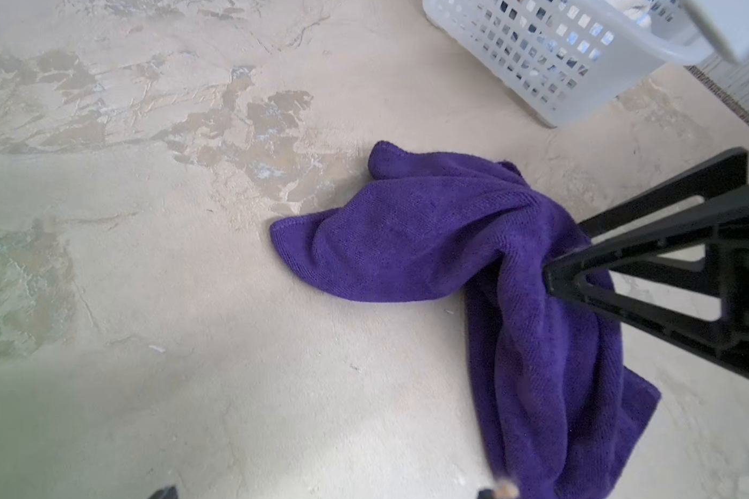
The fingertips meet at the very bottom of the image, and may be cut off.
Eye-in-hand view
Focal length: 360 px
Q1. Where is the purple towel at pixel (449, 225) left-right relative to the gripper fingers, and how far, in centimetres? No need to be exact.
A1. 7 cm to the right

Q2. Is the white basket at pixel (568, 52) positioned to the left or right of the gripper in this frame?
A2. right

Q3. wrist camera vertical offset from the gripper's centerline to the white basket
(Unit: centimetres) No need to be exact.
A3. 10 cm up

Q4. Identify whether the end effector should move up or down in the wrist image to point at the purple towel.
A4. up

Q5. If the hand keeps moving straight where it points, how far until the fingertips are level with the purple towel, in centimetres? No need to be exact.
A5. approximately 13 cm

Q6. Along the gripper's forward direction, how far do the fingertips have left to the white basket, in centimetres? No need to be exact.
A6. approximately 27 cm

